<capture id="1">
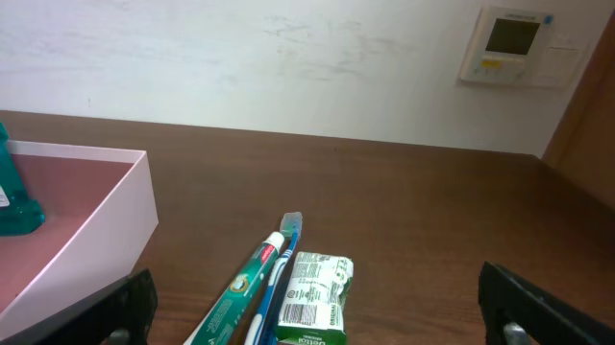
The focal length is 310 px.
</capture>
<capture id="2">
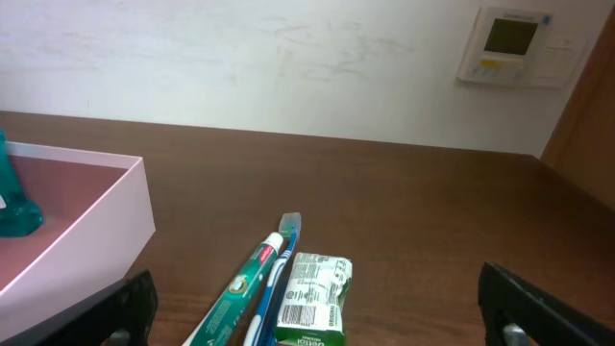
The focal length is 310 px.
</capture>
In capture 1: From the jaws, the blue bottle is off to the left as seen in the photo.
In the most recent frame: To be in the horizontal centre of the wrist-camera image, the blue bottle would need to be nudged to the right.
